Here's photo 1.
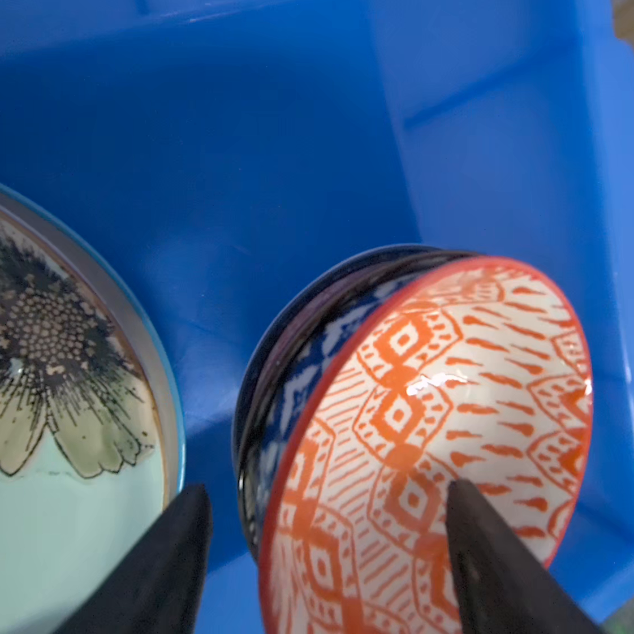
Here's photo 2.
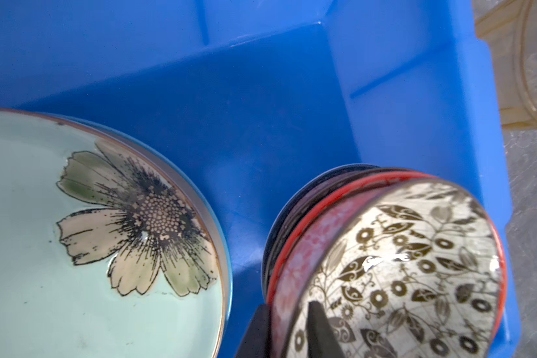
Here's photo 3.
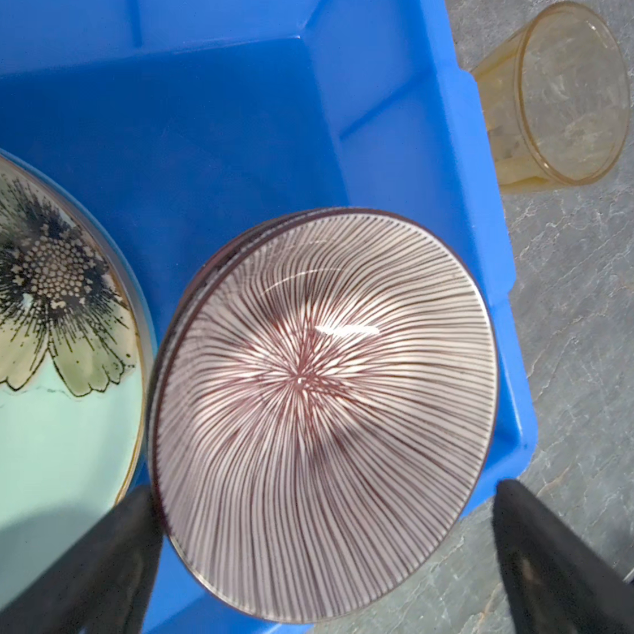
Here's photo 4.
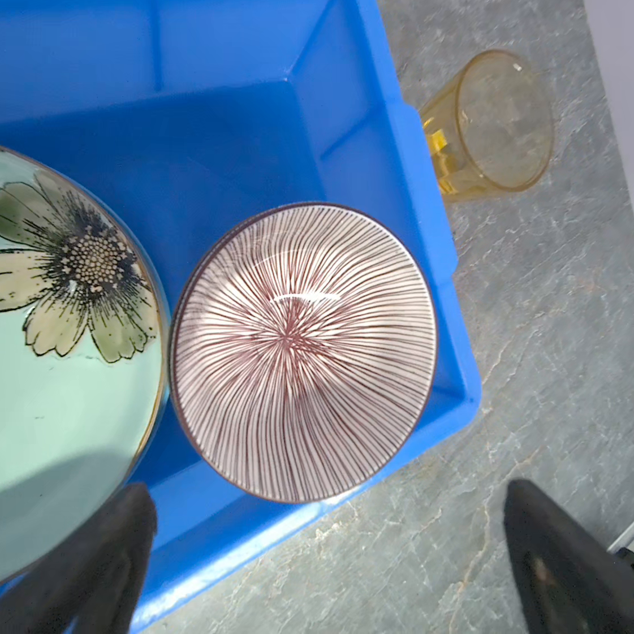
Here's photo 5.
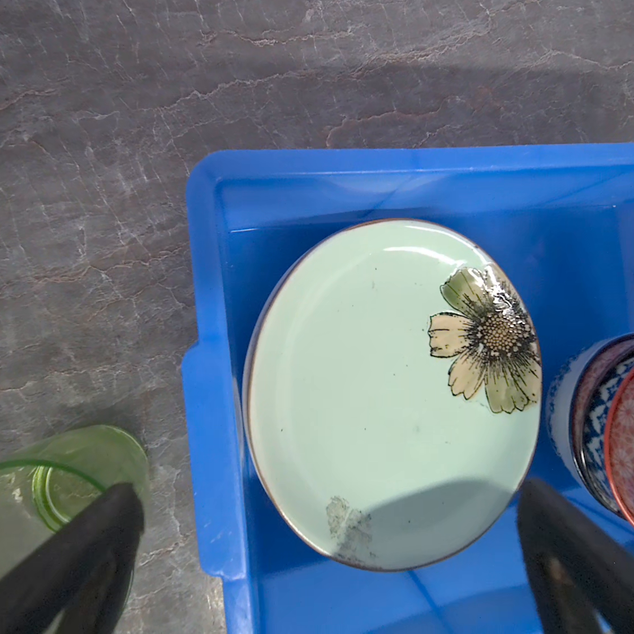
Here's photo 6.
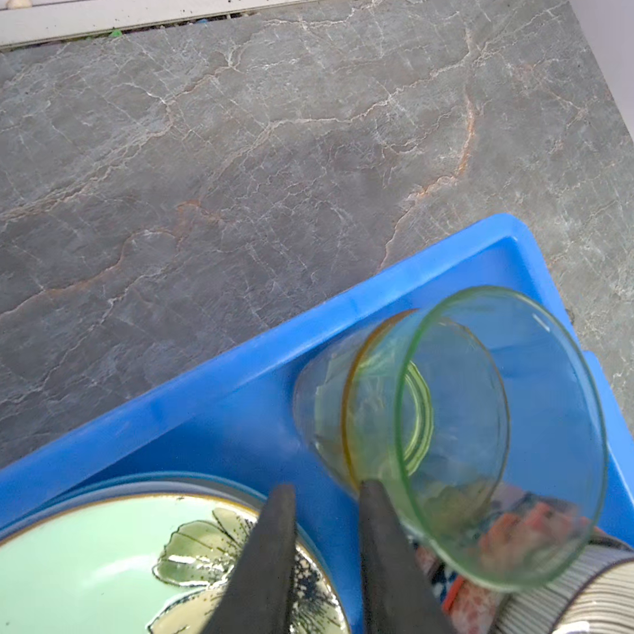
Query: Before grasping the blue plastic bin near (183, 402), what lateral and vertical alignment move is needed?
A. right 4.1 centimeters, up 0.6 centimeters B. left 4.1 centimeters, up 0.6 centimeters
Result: B. left 4.1 centimeters, up 0.6 centimeters
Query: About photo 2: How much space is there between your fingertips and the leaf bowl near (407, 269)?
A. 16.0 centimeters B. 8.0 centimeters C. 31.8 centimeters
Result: B. 8.0 centimeters
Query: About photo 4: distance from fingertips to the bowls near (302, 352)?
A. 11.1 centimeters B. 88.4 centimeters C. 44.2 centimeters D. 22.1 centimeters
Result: A. 11.1 centimeters
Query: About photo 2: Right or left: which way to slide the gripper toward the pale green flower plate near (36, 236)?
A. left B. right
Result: A. left
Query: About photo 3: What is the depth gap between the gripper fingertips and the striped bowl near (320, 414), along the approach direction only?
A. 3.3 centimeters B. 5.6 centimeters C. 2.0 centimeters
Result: B. 5.6 centimeters
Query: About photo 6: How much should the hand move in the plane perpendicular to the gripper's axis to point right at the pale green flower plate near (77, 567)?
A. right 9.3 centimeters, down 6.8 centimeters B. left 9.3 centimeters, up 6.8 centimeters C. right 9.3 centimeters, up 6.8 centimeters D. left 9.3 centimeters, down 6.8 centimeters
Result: D. left 9.3 centimeters, down 6.8 centimeters
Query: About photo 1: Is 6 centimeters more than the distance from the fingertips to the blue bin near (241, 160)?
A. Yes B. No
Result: B. No
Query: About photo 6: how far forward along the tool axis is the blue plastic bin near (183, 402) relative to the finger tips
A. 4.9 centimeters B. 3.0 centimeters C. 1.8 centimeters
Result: B. 3.0 centimeters
